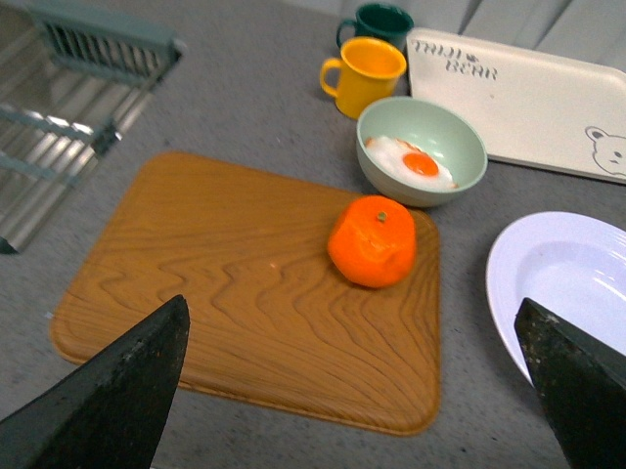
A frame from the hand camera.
- Between point [431, 452] and the wooden board at [224, 283], how much farther out is the latter in centimeters? Roughly is fine.
= 4
- Between point [108, 226] and point [45, 124], how much farther out is the latter in centimeters? Roughly is fine.
= 15
- Between point [599, 377] and point [118, 21], how much farther out is the latter in centimeters? Roughly is fine.
= 46
- Between point [148, 388] and point [270, 448], how much farther out is the latter in centimeters? Roughly is fine.
= 19
